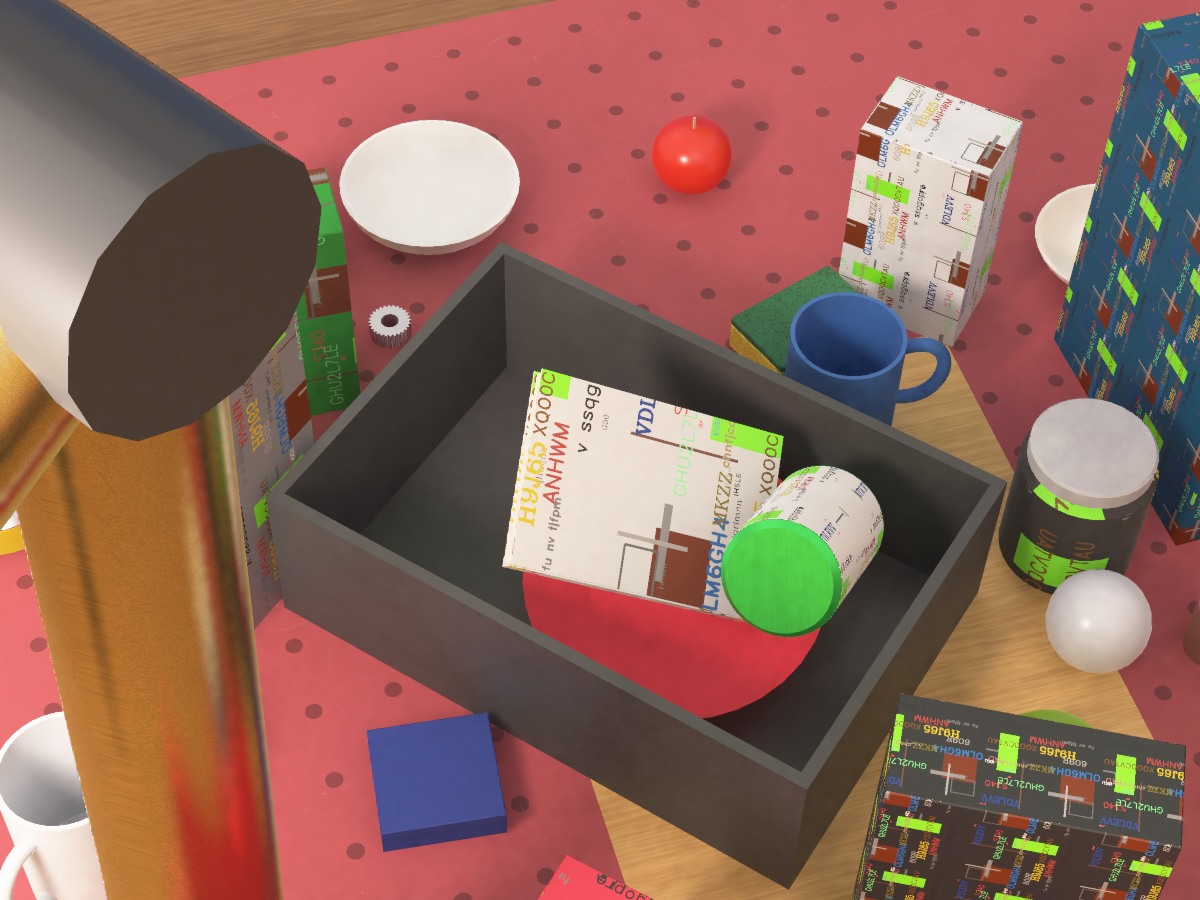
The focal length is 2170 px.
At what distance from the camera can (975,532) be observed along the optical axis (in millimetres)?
1333

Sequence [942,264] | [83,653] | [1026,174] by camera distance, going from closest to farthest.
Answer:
1. [83,653]
2. [942,264]
3. [1026,174]

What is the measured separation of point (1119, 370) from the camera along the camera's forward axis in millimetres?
1497

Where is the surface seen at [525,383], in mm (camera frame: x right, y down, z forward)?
(-53, -47, 1552)

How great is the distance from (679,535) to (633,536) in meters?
0.03

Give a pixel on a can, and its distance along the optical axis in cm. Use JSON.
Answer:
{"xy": [802, 551], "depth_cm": 126.3}

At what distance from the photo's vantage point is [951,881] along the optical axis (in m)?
1.16

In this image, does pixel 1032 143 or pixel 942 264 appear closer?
pixel 942 264

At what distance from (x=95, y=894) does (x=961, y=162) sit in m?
0.73

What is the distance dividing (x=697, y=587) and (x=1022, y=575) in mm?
240

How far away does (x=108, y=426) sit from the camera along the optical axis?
649mm

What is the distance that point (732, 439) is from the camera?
1.38m

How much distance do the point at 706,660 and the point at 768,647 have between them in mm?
40

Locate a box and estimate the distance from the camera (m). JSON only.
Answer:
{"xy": [436, 781], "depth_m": 1.325}

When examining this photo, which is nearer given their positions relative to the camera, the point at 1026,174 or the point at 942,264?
the point at 942,264

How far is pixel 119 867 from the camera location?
35.68 inches

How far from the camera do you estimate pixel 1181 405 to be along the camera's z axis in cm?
142.0

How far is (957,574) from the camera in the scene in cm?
134.3

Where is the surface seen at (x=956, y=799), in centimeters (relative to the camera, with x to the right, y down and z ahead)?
(18.0, 17.7, 109.8)
